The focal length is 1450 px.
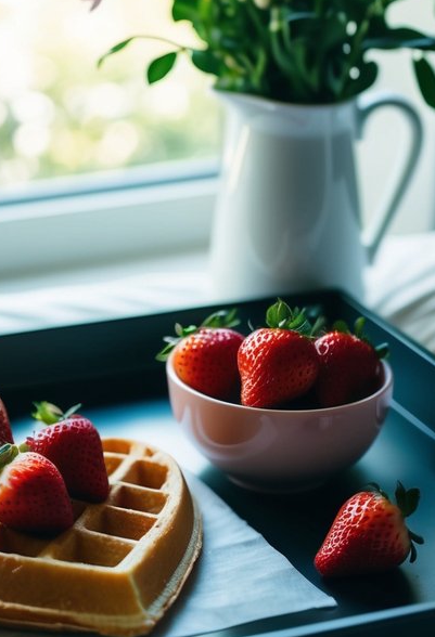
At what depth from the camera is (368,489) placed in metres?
1.07

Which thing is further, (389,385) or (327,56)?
(327,56)

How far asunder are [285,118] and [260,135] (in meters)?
0.03

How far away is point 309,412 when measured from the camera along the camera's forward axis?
103cm

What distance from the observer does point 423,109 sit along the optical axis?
170cm

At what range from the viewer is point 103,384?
1.25 meters

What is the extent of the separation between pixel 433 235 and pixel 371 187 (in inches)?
9.9

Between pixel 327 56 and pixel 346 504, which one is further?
pixel 327 56

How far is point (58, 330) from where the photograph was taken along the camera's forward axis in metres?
1.24

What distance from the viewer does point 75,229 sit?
1.73 m

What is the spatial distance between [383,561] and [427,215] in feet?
2.64

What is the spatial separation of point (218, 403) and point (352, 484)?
130 millimetres

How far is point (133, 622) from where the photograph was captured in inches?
34.2

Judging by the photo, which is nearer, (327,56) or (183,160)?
(327,56)

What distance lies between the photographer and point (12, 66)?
1734 mm

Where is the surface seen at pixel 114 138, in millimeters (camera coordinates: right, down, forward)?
(-129, -226, 1805)

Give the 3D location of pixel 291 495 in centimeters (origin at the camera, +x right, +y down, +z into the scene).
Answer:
(5, 13, 108)

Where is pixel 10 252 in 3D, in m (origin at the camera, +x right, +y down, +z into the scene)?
(-0.25, -0.08, 1.71)

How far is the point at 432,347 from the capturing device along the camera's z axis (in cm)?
134

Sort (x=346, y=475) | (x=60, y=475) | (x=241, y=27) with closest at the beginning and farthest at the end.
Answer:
1. (x=60, y=475)
2. (x=346, y=475)
3. (x=241, y=27)

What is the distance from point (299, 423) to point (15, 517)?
0.22m

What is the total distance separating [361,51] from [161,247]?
0.55 metres

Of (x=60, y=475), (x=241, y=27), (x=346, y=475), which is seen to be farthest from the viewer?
(x=241, y=27)
